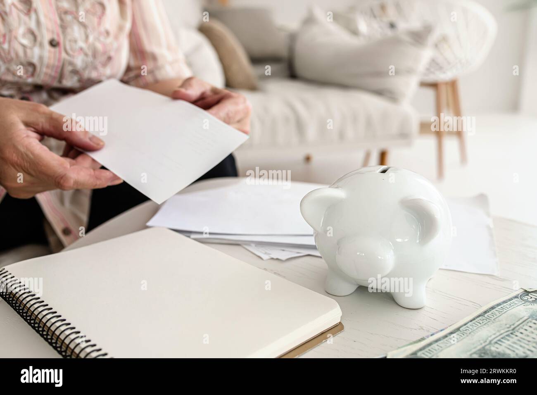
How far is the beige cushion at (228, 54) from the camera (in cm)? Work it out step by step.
Endpoints: (210, 18), (247, 90)
Real size ≈ 36.3 cm
Apparent size = √((247 − 210)² + (90 − 18)²) = 81 px
Focal length ≈ 470 px
Depth = focal length × real size / apparent size = 470 × 36.3 / 81 = 210.6 cm
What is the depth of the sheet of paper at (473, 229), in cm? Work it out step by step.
Endpoints: (477, 194), (477, 274)
Real size ≈ 9.9 cm
Apparent size = 274 − 194 = 80 px
Depth = focal length × real size / apparent size = 470 × 9.9 / 80 = 58.2 cm
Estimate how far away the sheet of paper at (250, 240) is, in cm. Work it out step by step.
Endpoints: (191, 238), (315, 241)
Real size ≈ 15.3 cm
Apparent size = √((315 − 191)² + (241 − 238)²) = 124 px
Depth = focal length × real size / apparent size = 470 × 15.3 / 124 = 58.0 cm
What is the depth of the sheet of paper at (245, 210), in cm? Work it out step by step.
Endpoints: (147, 224), (310, 227)
Real size ≈ 22.7 cm
Apparent size = √((310 − 147)² + (227 − 224)²) = 163 px
Depth = focal length × real size / apparent size = 470 × 22.7 / 163 = 65.5 cm
